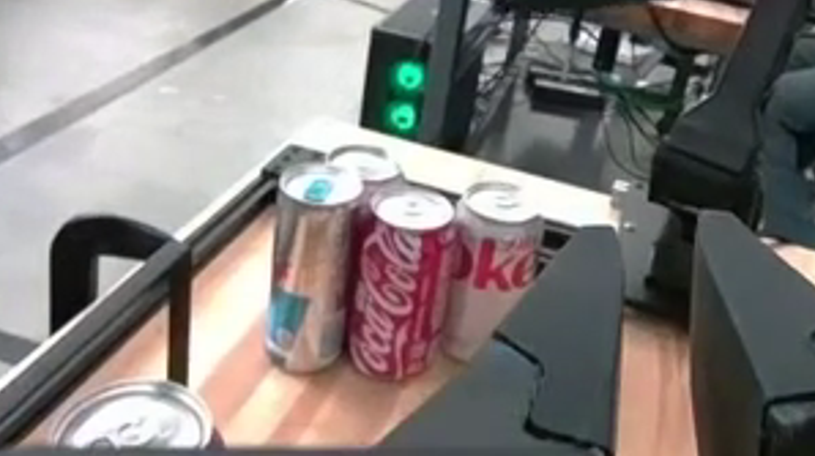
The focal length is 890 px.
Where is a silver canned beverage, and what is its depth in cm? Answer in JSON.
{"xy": [146, 410], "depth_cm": 33.1}
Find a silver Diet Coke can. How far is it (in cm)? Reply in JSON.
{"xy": [499, 217], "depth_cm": 60.3}
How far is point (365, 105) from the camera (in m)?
2.46
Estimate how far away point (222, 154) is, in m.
2.64
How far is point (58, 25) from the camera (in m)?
3.27
